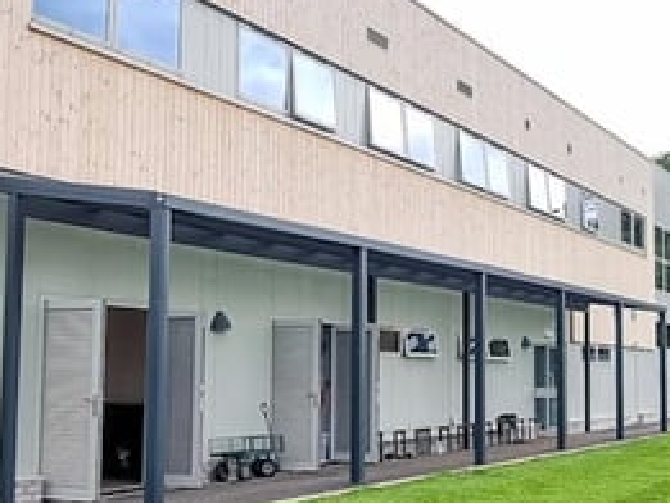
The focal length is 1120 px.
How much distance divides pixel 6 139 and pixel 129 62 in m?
1.98

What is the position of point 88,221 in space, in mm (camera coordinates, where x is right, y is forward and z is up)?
(-2384, 10818, 286)

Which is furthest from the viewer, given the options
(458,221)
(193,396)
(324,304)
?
(458,221)

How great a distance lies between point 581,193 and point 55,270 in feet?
58.3

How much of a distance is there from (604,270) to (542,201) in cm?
504

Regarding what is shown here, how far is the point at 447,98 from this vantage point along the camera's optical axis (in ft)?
62.8

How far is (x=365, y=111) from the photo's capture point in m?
16.4

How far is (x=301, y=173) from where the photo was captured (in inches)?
575

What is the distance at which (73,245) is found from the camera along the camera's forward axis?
10838mm

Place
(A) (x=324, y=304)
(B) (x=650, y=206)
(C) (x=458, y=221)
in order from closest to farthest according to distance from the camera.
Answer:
(A) (x=324, y=304) → (C) (x=458, y=221) → (B) (x=650, y=206)

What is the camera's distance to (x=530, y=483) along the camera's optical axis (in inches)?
463

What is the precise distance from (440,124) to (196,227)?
842cm

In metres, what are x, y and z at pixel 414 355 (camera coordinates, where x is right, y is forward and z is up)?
(1.22, 17.34, -1.60)

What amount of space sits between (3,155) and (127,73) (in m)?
2.00

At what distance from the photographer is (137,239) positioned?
38.1ft

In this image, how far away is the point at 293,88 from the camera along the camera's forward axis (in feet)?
47.8

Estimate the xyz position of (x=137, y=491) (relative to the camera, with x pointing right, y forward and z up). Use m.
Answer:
(-2.02, 11.44, -2.45)

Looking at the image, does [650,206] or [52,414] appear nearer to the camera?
[52,414]

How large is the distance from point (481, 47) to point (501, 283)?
5.34 metres

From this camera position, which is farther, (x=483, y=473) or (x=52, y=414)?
(x=483, y=473)

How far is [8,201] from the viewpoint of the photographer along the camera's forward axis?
10076 mm

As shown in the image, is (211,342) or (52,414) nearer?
(52,414)

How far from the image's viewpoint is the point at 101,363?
406 inches
